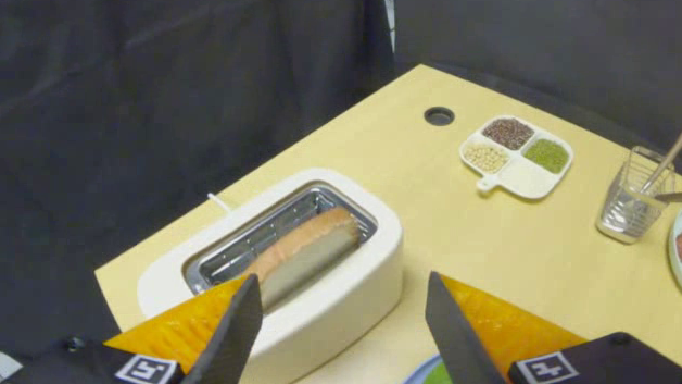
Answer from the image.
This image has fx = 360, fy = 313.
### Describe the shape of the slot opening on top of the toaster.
The slot opening is a long rectangle with rounded corners.

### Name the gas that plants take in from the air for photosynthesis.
Plants take in carbon dioxide for photosynthesis.

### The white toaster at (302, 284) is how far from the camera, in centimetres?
23.9

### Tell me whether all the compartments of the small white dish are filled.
No, one of its compartments is empty.

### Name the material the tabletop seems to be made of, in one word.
Wood

